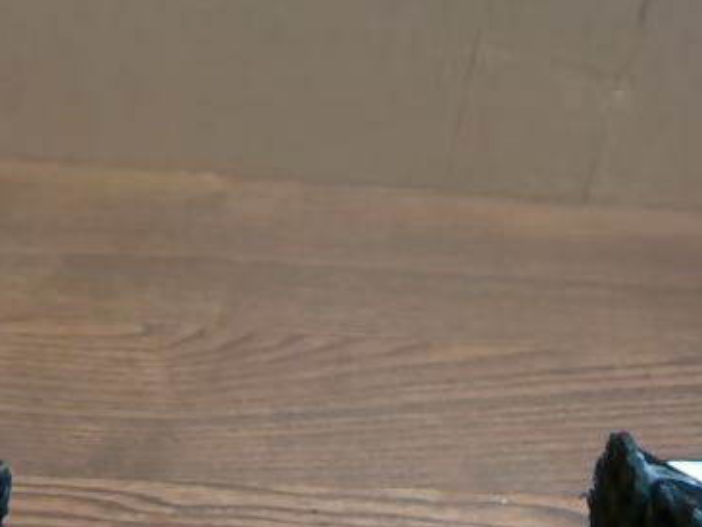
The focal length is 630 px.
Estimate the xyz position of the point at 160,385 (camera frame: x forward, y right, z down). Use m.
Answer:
(0.346, -0.108, 0.069)

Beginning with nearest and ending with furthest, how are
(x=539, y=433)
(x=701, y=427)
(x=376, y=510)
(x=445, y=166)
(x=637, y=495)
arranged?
1. (x=637, y=495)
2. (x=376, y=510)
3. (x=539, y=433)
4. (x=701, y=427)
5. (x=445, y=166)

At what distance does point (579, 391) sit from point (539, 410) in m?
0.036

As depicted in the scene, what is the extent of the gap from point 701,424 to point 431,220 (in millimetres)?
270

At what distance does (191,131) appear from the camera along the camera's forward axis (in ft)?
1.929

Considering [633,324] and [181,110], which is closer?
[633,324]

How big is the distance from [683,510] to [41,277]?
1.402 ft

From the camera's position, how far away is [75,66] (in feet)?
1.799

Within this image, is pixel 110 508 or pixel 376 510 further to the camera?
pixel 376 510

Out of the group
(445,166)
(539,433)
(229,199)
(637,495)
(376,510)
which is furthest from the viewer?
(445,166)

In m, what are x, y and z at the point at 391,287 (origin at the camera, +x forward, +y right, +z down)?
(0.467, 0.029, 0.017)

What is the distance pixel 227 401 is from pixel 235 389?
0.011 meters

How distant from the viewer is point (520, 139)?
62.1 cm

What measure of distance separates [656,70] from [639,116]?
44mm

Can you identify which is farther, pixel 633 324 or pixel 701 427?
pixel 633 324

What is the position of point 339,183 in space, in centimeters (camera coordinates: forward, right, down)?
(62.5, -1.3, -8.0)

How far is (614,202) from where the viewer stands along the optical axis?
0.662 metres

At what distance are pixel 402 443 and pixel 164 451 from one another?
0.123 metres

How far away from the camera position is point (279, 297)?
1.438 feet

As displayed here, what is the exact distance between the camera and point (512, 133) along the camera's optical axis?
61.8 cm

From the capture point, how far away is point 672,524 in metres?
0.080

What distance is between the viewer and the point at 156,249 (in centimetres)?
47.2

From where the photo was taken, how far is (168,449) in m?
0.309
